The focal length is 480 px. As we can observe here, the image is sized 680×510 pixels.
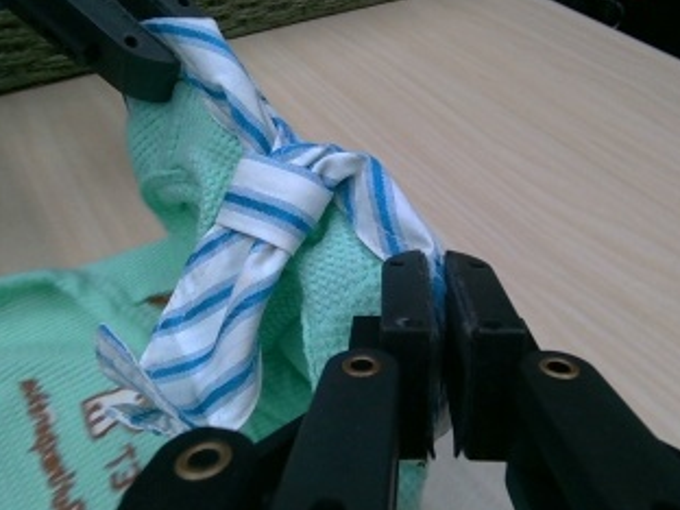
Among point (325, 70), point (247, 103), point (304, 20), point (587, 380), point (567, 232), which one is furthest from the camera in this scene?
point (304, 20)

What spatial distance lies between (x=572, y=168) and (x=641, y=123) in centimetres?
8.9

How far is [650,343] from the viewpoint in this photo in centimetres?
19.5

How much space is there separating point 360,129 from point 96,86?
0.556 feet

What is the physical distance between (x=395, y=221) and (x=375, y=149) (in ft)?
0.633

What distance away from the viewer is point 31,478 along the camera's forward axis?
161mm

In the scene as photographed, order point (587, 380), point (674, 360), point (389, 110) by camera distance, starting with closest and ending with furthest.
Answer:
point (587, 380), point (674, 360), point (389, 110)

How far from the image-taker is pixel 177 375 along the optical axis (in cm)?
9.6

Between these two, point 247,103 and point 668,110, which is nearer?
point 247,103

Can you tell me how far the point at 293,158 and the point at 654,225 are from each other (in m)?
0.233

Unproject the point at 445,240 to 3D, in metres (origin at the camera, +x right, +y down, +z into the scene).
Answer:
(0.053, -0.007, 0.233)

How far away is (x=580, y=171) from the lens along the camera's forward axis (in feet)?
0.895

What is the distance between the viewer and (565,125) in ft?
1.000

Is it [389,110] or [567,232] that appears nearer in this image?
[567,232]

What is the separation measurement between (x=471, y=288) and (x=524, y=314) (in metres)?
0.138

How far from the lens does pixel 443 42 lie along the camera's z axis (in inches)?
14.79

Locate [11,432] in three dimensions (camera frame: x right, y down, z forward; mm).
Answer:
(-110, 60, 170)

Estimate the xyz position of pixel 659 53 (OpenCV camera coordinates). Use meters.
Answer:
(0.279, -0.177, 0.386)

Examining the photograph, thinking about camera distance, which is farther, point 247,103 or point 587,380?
point 247,103

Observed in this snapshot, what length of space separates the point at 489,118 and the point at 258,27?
0.634ft

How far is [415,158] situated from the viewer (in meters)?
0.275

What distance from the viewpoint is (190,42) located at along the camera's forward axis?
0.125 meters

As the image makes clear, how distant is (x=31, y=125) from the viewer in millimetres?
284
